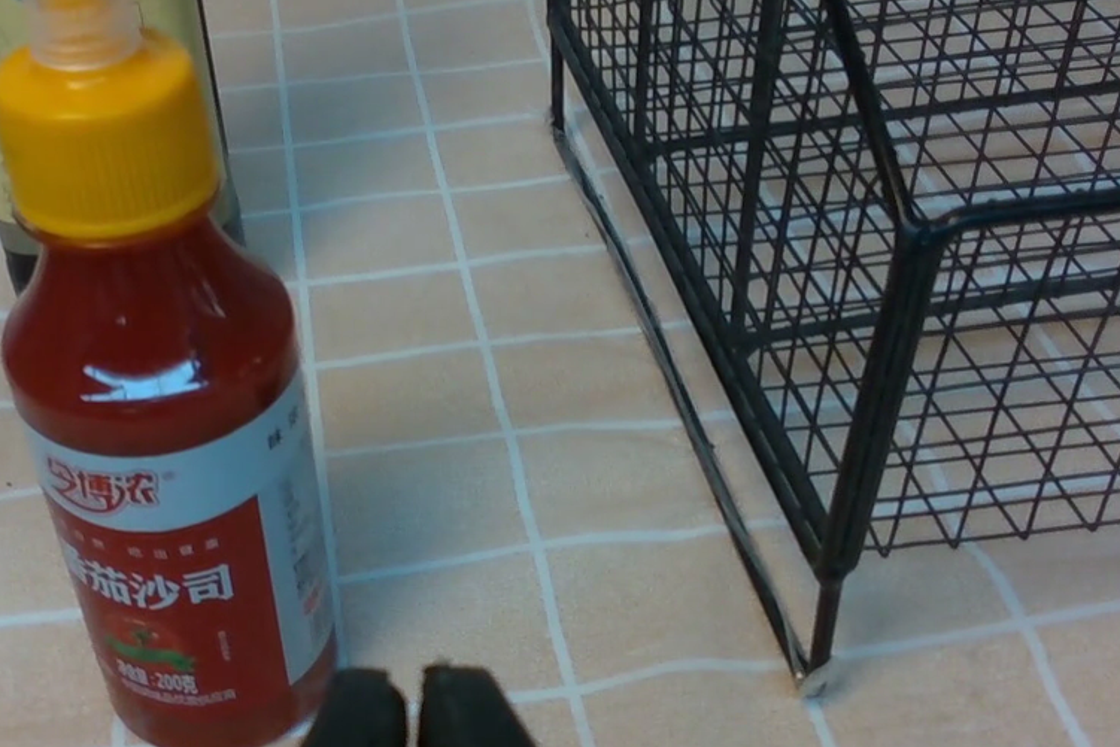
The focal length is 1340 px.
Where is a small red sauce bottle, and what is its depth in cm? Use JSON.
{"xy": [155, 379], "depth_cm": 20.5}
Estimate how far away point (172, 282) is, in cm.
20.4
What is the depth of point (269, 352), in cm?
21.5
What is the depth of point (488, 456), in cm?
33.7
